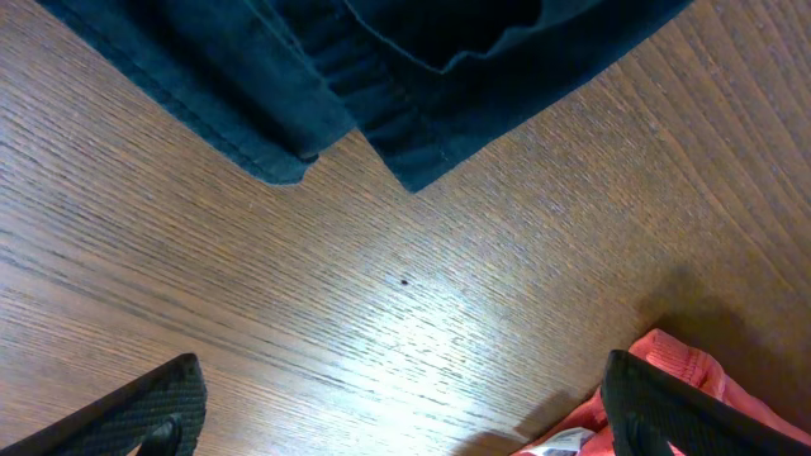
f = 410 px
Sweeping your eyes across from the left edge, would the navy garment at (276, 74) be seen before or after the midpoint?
before
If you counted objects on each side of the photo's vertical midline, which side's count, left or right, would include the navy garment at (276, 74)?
left
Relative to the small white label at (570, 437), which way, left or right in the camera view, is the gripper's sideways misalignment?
left
